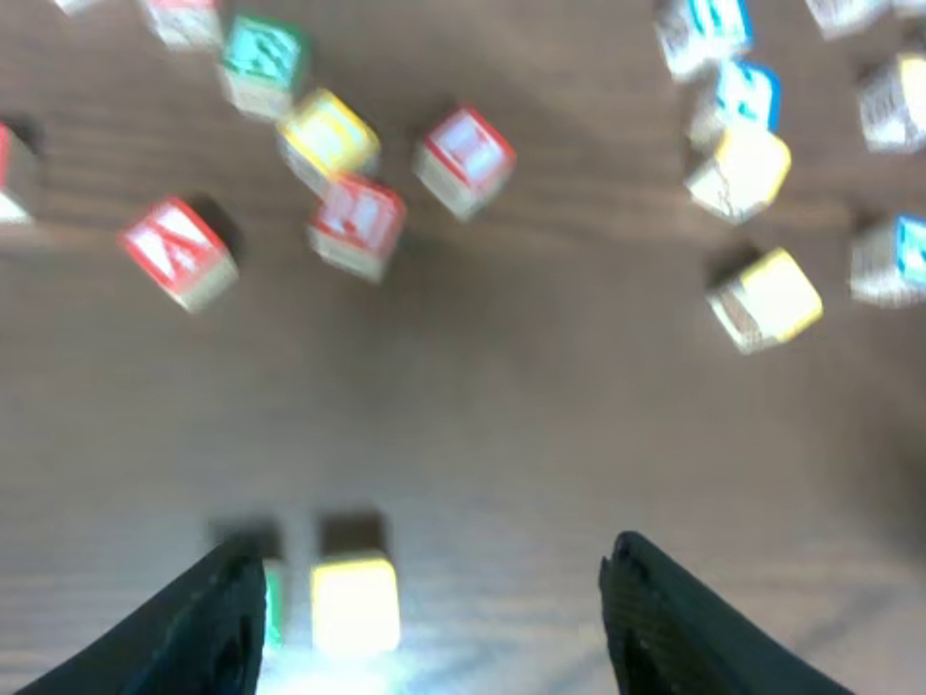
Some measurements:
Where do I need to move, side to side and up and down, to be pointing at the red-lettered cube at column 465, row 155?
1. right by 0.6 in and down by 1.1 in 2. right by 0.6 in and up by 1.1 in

2

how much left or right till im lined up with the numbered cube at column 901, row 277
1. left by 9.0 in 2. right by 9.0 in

2

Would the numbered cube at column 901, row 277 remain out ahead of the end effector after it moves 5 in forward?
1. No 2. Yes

2

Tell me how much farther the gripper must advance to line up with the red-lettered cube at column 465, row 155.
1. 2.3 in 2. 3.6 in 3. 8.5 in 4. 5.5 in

3

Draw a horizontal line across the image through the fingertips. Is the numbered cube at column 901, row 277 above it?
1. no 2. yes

2

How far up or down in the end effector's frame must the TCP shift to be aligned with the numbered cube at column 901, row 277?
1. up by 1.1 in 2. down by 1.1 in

2

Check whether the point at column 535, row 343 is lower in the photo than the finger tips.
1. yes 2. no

2

